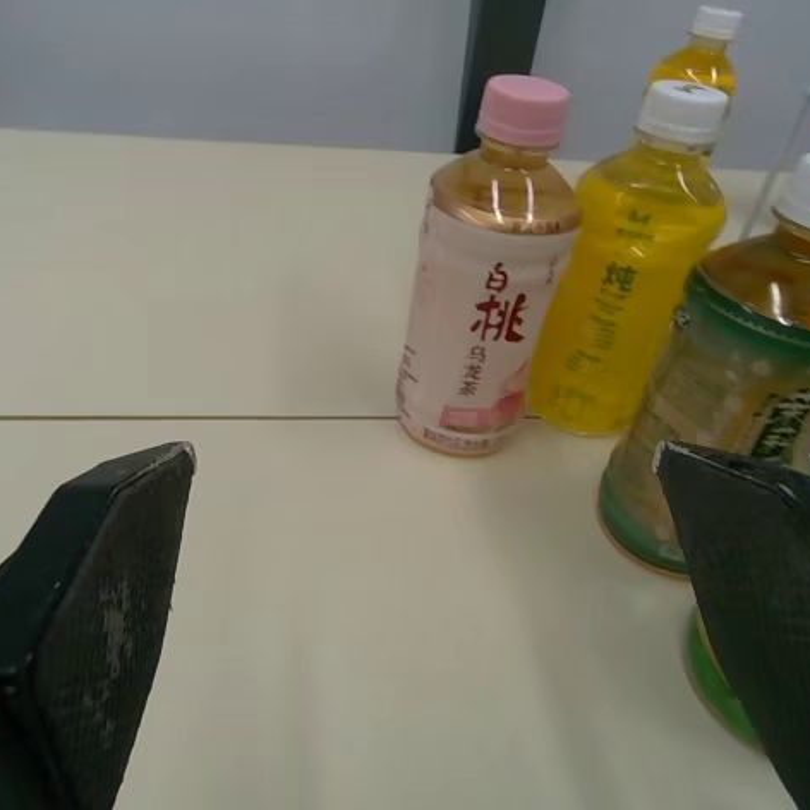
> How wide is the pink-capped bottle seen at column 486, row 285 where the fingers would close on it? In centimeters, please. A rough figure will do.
5 centimeters.
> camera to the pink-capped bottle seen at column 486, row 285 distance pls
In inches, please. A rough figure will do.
10 inches.
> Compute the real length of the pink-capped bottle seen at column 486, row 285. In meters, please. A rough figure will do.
0.16 meters.
